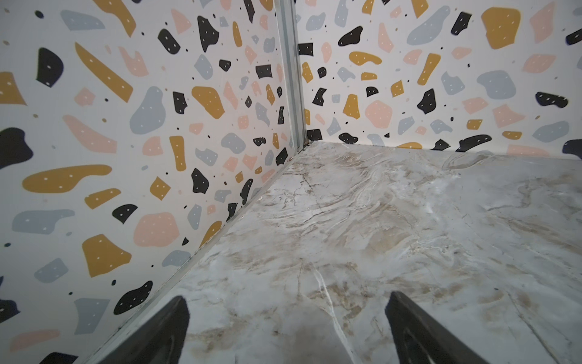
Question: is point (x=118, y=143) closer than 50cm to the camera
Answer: yes

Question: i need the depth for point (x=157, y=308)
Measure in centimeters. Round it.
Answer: Maybe 24cm.

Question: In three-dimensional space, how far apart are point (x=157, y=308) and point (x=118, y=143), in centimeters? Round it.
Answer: Approximately 19cm.

